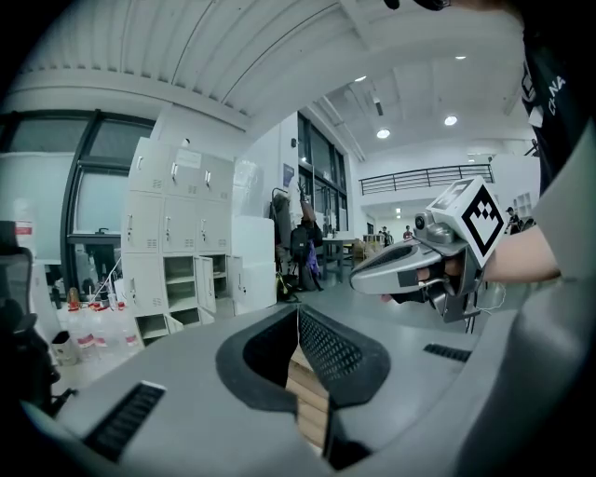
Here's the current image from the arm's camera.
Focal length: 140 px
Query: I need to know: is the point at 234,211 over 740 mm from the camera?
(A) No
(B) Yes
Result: B
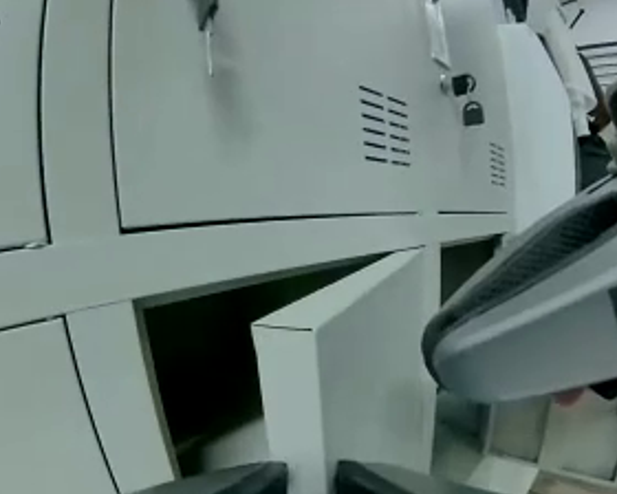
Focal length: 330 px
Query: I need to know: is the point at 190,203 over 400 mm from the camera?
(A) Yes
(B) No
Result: B
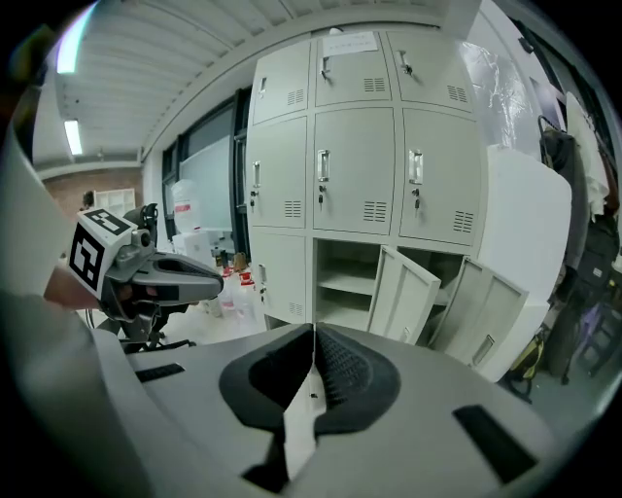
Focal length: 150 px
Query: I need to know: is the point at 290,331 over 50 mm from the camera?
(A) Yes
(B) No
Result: A
